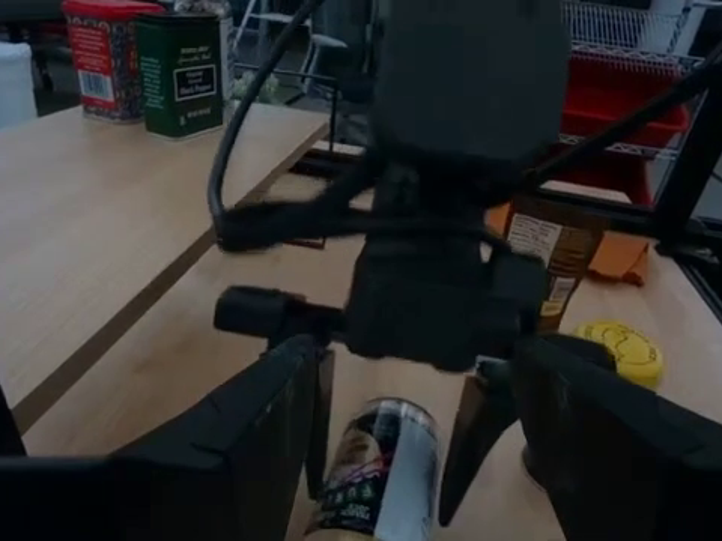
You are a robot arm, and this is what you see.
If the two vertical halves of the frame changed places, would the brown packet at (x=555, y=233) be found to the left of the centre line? yes
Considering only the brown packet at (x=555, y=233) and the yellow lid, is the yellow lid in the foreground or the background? the foreground
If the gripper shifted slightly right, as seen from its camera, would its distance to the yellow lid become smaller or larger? smaller
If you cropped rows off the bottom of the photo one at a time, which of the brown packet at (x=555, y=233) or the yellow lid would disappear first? the yellow lid
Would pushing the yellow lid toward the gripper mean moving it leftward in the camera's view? yes
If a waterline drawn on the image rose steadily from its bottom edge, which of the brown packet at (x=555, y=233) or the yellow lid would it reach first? the yellow lid
